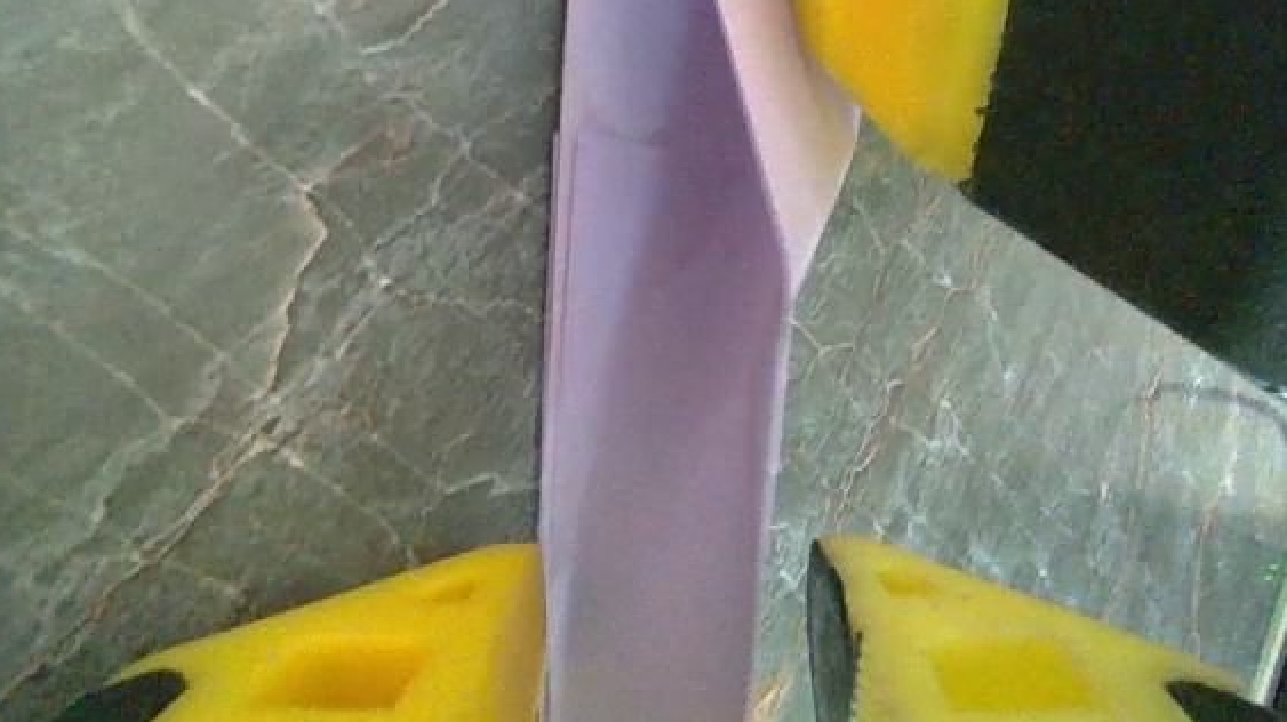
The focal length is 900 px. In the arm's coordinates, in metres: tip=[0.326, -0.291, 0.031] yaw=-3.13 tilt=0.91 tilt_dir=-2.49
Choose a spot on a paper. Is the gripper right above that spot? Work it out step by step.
Paper: pixel (702, 158)
Where the gripper would land: (575, 556)
Gap right in the picture ≈ 0.019 m
Gap up in the picture ≈ 0.048 m
Picture right, in the arm's axes = (cos(yaw), sin(yaw)) = (cos(-3.13), sin(-3.13)) = (-1.000, -0.012)
Picture up, in the arm's axes = (-sin(yaw), cos(yaw)) = (0.012, -1.000)
Move = gap right * picture right + gap up * picture up = 0.019 * (-1.000, -0.012) + 0.048 * (0.012, -1.000) = (-0.018, -0.048) m
New position = tip + move = (0.326, -0.291) + (-0.018, -0.048) = (0.308, -0.339) m
Length of the move = sqrt((-0.018)^2 + (-0.048)^2) = 0.051 m
Lined up (within 0.02 m)? 0.051 >= 0.02, so no
